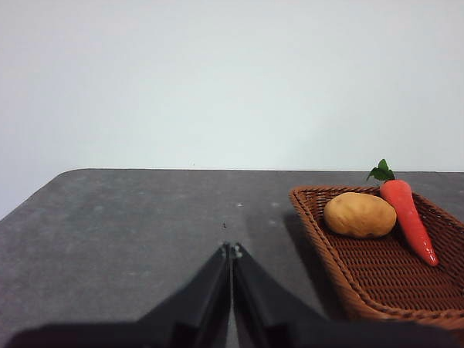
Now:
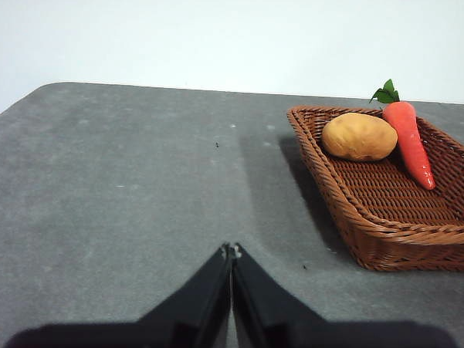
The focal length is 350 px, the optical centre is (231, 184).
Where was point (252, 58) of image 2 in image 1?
[254, 140]
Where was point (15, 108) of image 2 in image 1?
[35, 197]
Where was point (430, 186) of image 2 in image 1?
[433, 262]
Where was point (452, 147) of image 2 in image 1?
[450, 223]
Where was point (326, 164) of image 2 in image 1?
[328, 248]
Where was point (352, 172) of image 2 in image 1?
[356, 250]
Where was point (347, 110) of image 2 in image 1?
[345, 189]
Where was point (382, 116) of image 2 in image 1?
[380, 193]
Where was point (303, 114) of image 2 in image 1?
[305, 194]
